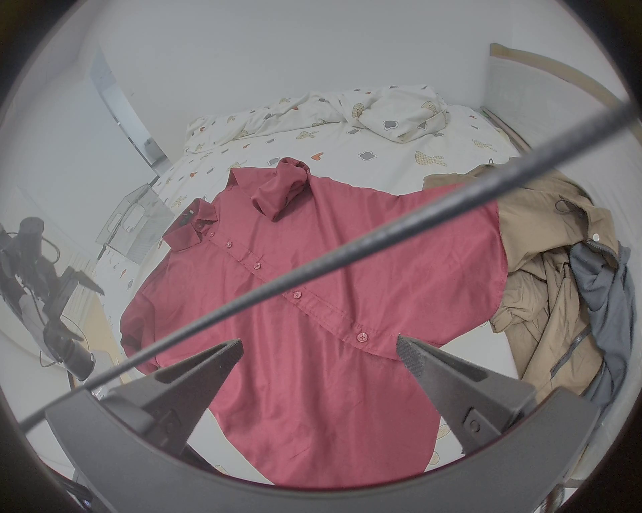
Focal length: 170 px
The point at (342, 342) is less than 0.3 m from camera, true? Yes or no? yes
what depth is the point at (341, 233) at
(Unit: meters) ~0.27 m
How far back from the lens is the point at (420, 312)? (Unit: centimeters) ~18 cm
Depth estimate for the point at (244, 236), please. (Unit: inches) ~13 in
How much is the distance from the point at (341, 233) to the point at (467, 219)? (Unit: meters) ~0.18 m
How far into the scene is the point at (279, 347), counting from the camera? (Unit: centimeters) ~20 cm
